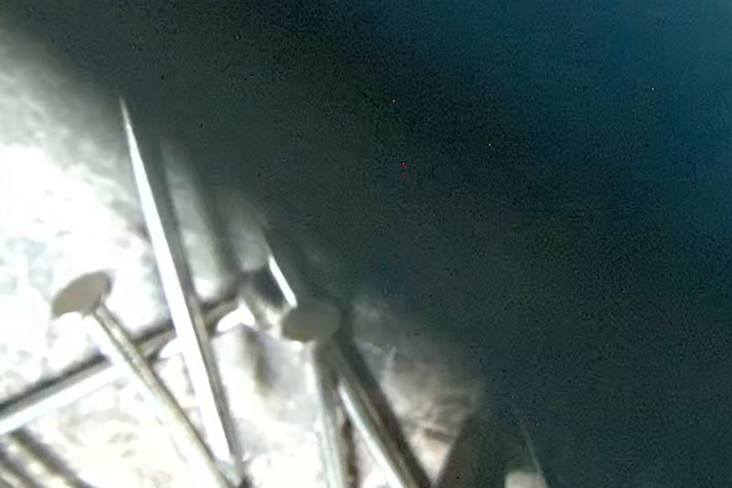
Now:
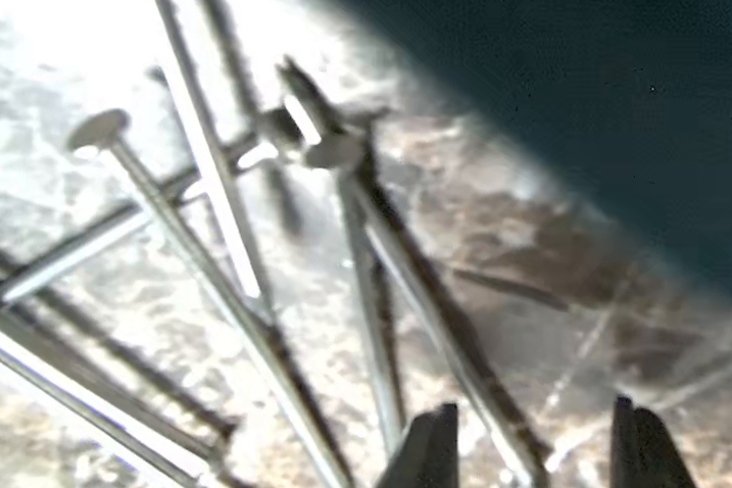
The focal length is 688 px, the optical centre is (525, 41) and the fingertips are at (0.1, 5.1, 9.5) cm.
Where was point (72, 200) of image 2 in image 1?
[52, 345]
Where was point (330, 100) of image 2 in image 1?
[311, 262]
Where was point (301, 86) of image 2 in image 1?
[284, 247]
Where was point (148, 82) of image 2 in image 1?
[132, 237]
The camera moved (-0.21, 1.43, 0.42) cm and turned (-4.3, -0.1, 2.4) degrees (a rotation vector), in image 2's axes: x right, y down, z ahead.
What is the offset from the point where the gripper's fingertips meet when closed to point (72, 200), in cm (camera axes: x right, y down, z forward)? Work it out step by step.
Match in image 1: (52, 345)
Lens distortion: small, but non-square pixels can throw off triangulation
Depth ≈ 9.4 cm
Right of the camera ≈ -6.2 cm
Down from the camera ≈ 2.0 cm
Offset = (right, down, depth) - fingertips = (-6.2, 2.0, 9.4) - (0.1, 5.1, 9.5) = (-6.3, -3.1, -0.1) cm
Would closing now pinch that exact spot? no
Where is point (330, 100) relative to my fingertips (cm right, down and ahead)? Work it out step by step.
Match in image 1: (311, 262)
Lens distortion: small, but non-square pixels can throw off triangulation
Depth ≈ 8.7 cm
Right of the camera = (x - centre x) * depth / focal length = (330 - 525) * 8.7 / 688 = -2.5 cm
Down from the camera = (y - centre y) * depth / focal length = (100 - 41) * 8.7 / 688 = 0.7 cm
Offset = (right, down, depth) - fingertips = (-2.5, 0.7, 8.7) - (0.1, 5.1, 9.5) = (-2.6, -4.4, -0.8) cm
Would closing now pinch that exact spot? no
